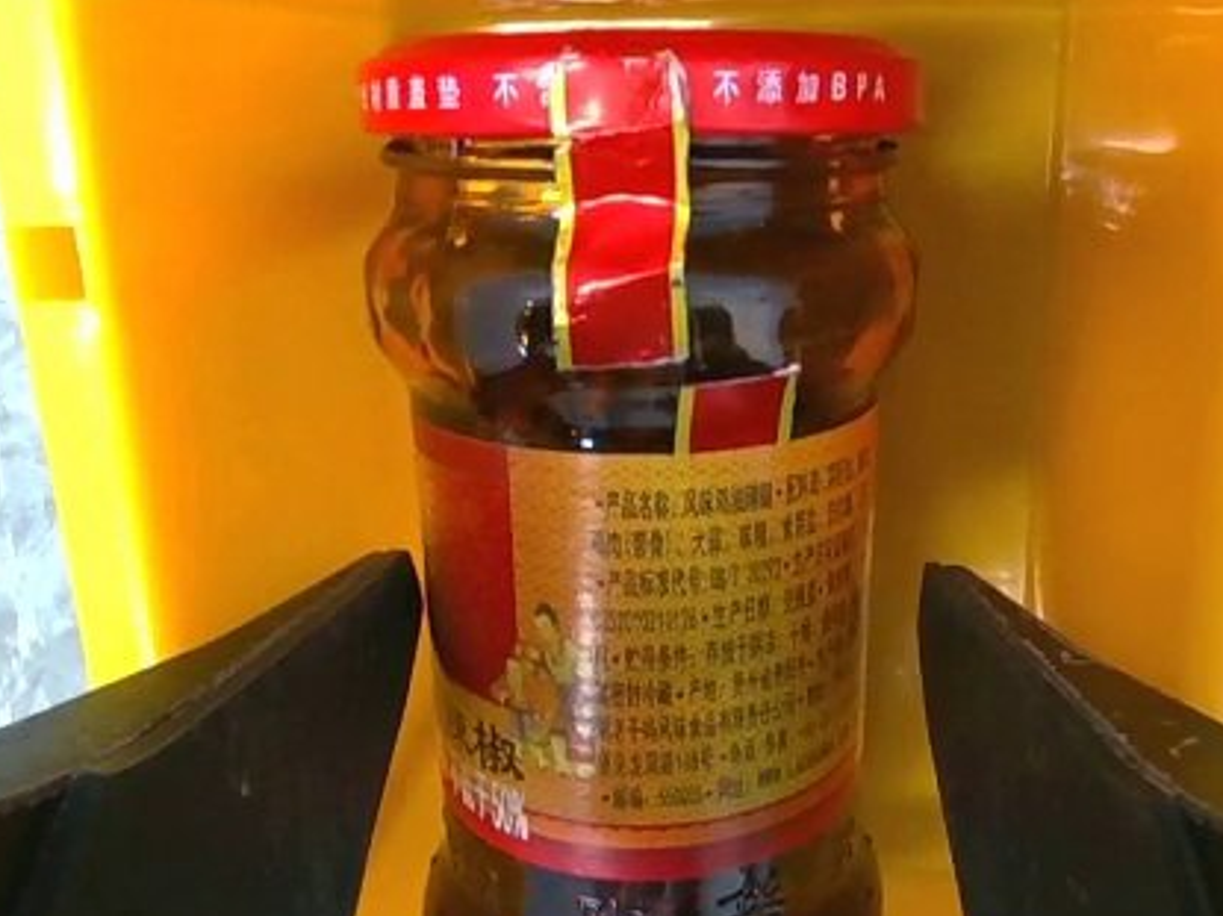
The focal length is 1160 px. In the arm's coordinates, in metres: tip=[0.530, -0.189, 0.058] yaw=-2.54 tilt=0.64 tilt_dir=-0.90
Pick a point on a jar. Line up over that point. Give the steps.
Jar: pixel (643, 263)
Where the gripper would land: (663, 583)
Gap right in the image: about 0.001 m
Gap up in the image: about 0.044 m
Image right, in the arm's axes = (cos(yaw), sin(yaw)) = (cos(-2.54), sin(-2.54)) = (-0.824, -0.566)
Image up, in the arm's axes = (-sin(yaw), cos(yaw)) = (0.566, -0.824)
Move = gap right * image right + gap up * image up = 0.001 * (-0.824, -0.566) + 0.044 * (0.566, -0.824) = (0.024, -0.037) m
New position = tip + move = (0.530, -0.189) + (0.024, -0.037) = (0.554, -0.226) m
Length of the move = sqrt(0.024^2 + (-0.037)^2) = 0.044 m
Already lined up (within 0.02 m)? 0.044 >= 0.02, so no
